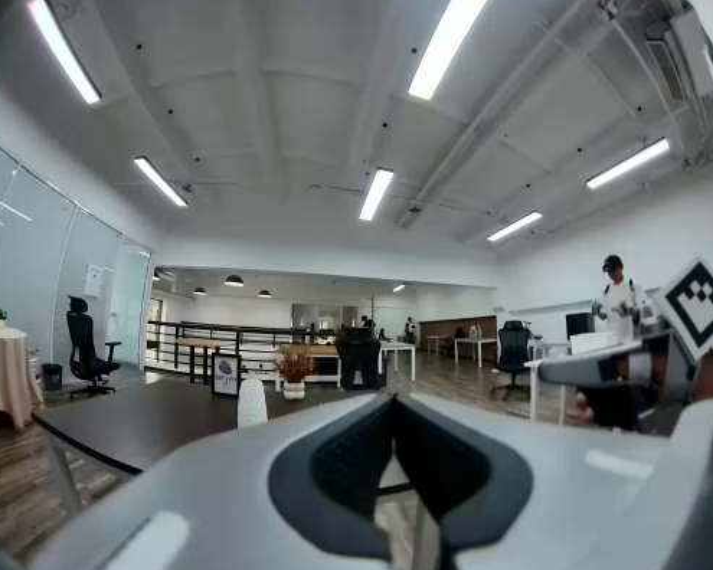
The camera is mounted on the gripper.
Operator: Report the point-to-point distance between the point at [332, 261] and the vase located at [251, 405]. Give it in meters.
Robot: About 3.85 meters
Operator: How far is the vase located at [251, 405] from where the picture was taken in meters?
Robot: About 0.47 meters
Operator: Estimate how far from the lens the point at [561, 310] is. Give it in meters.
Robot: About 3.28 meters
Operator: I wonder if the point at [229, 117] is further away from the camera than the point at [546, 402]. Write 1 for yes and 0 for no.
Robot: 1
